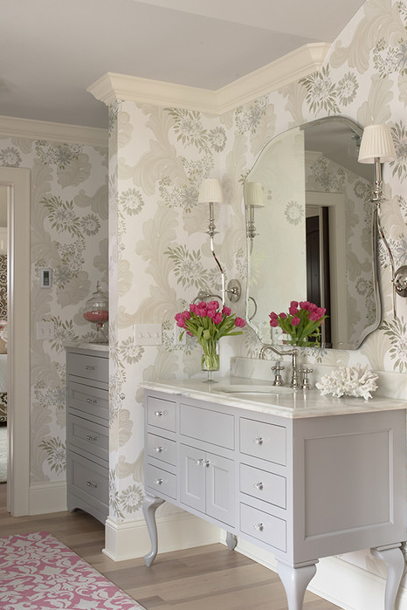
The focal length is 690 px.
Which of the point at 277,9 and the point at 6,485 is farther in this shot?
the point at 6,485

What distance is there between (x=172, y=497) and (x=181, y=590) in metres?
0.39

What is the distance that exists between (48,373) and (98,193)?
120 cm

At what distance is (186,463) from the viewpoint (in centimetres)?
304

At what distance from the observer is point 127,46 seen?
3.05m

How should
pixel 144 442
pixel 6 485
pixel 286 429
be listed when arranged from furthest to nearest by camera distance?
pixel 6 485
pixel 144 442
pixel 286 429

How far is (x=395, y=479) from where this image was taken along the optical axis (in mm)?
2558

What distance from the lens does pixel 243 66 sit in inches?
131

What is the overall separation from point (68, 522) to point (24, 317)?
1.25 metres

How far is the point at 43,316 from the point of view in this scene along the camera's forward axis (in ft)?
14.0

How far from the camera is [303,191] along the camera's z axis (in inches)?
123

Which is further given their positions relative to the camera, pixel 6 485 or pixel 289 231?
pixel 6 485

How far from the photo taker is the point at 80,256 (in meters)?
4.39

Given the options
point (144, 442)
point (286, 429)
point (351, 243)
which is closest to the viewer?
point (286, 429)

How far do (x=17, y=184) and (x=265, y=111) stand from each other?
5.41 feet

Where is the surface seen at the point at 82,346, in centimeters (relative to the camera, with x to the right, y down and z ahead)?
(-71, 24, 403)

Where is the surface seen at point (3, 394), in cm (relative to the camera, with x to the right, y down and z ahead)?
(-212, 94, 723)

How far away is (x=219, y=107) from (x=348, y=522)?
7.51 feet

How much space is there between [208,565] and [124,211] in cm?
179

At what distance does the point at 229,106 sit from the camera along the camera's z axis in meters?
3.69

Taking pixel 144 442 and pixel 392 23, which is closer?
pixel 392 23

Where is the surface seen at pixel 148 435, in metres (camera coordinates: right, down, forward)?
(-0.27, 0.63, 3.36)

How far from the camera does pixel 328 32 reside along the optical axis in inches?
114
